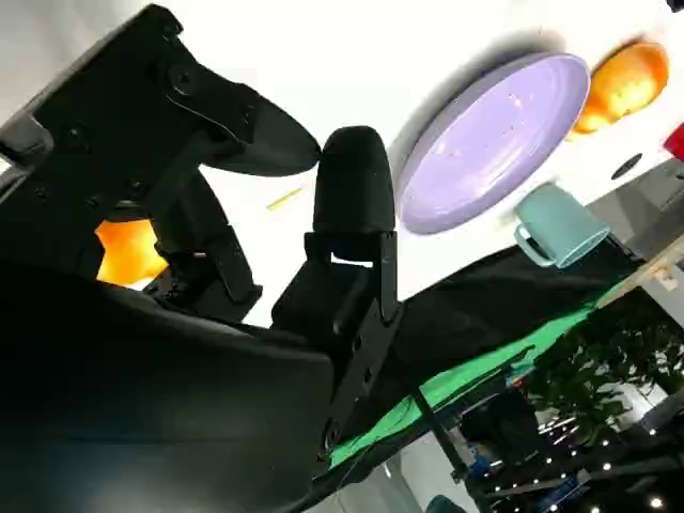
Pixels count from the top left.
Work out how far the spot at (574, 379) is from the camera's viewpoint. Use cm.
Answer:
It's about 401.1 cm away.
Which has the larger depth value, the spot at (27, 33) or the spot at (569, 462)?
Answer:
The spot at (569, 462) is deeper.
Tell me how far into the scene the spot at (589, 278) sits, measured from the camera. Use cm.
Answer:
Maybe 108.5 cm.
